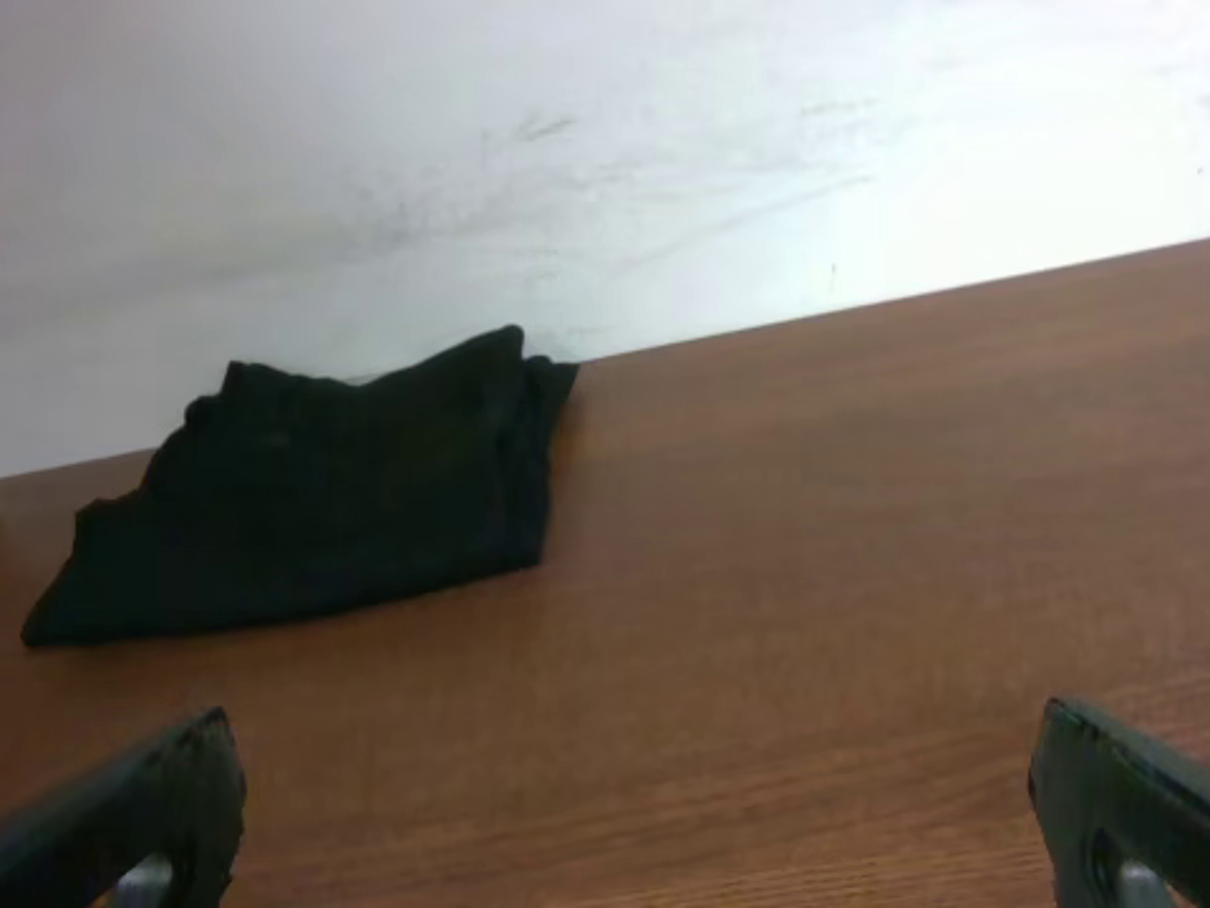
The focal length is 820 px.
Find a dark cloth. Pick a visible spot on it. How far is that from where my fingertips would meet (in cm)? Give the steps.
Where the fingertips would meet: at (636, 746), depth: about 9.5 cm
Dark cloth: at (334, 495), depth: about 48.9 cm
Forward = object depth - fingertip depth = 48.9 - 9.5 = 39.4 cm
Right of the fingertips: about -18.5 cm
Down from the fingertips: about -1.0 cm
Total distance = sqrt(forward^2 + right^2 + down^2) = sqrt(39.4^2 + (-18.5)^2 + (-1.0)^2) = 43.5 cm
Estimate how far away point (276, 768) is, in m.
0.340
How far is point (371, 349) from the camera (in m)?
0.631
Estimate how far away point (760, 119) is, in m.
0.555
